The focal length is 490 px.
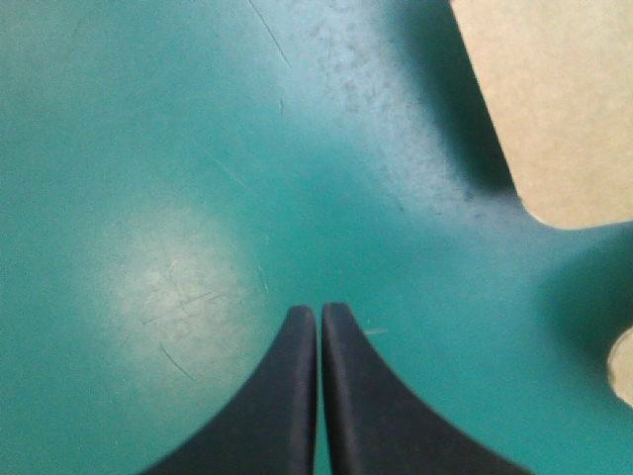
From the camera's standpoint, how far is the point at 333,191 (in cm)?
19.4

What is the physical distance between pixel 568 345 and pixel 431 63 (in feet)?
0.40

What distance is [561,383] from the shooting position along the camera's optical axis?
195 mm

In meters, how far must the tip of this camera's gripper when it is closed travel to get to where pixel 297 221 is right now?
0.08

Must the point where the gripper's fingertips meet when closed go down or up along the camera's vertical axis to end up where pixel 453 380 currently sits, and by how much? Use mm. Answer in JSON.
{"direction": "down", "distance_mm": 36}

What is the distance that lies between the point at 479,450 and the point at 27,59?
0.21 metres

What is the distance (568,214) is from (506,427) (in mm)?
91

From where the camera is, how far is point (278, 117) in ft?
0.63

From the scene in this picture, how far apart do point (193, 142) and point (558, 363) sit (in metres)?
0.17

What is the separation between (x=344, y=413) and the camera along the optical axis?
0.239ft

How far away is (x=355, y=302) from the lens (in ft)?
0.65

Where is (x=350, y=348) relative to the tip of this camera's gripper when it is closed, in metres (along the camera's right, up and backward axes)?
(0.006, 0.006, 0.027)

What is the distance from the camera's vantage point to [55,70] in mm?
197

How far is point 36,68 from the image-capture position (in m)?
0.20

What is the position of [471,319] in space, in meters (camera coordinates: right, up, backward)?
(0.063, -0.042, -0.195)

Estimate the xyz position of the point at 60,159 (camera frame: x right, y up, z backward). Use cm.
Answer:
(-10.3, 2.2, -20.2)

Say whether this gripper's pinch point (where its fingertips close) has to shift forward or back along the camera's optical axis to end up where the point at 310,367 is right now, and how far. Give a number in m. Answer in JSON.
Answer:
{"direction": "back", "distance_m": 0.030}

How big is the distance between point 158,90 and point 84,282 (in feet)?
0.28

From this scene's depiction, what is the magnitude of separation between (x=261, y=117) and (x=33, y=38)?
0.10m

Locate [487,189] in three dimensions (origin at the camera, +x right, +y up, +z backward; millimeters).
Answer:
(67, 9, -188)

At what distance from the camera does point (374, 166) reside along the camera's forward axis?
0.19 meters

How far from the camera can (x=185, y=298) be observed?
8.08 inches
